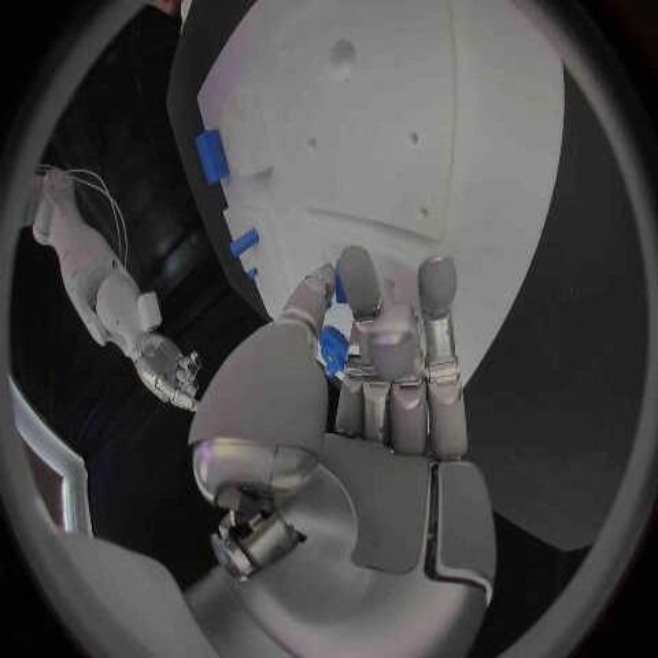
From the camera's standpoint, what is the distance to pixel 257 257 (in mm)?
251

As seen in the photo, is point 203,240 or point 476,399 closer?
point 476,399

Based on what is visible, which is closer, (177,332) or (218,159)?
(218,159)

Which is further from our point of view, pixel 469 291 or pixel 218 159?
pixel 218 159

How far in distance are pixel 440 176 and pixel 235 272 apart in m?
0.523

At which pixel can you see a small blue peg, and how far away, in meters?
[331,352], 0.226 meters

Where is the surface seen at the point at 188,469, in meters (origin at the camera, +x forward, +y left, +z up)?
(0.512, 0.564, -0.453)

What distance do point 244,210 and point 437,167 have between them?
22.2cm

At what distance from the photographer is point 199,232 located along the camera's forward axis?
0.736 m

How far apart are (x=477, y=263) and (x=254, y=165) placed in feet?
0.592

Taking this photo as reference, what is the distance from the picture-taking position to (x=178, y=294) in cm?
87.8

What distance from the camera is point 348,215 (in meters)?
0.123

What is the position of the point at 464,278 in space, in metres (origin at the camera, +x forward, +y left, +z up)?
(0.089, -0.077, 0.022)

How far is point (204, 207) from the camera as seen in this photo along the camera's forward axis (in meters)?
0.388

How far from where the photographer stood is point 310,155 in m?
0.108

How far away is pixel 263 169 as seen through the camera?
0.139 m

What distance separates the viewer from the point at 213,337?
98.2cm

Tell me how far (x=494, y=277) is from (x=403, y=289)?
0.186 ft
